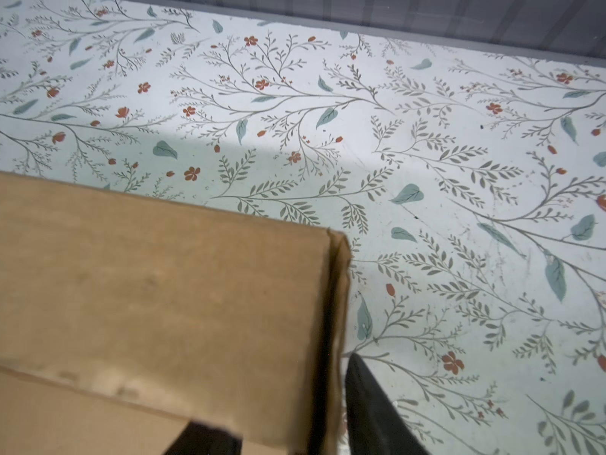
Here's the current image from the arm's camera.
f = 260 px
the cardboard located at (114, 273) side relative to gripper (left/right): Left.
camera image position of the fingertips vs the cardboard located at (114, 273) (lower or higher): Lower.
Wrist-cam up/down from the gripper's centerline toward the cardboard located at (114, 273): Up.
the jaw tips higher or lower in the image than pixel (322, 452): Higher.
